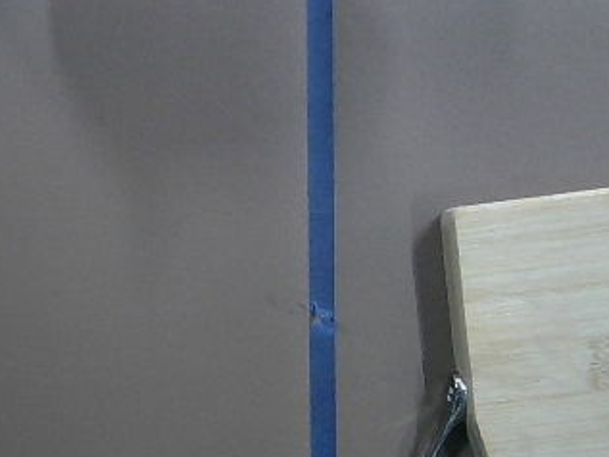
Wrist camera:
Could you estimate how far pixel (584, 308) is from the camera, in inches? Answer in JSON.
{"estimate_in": 13.1}
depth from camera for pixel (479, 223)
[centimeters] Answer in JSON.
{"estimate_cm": 33.1}
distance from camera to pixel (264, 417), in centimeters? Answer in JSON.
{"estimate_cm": 33.1}
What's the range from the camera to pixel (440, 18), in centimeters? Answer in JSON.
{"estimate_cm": 34.7}
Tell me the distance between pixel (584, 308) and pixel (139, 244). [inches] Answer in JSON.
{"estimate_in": 6.4}
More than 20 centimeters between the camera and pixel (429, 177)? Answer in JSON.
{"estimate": true}
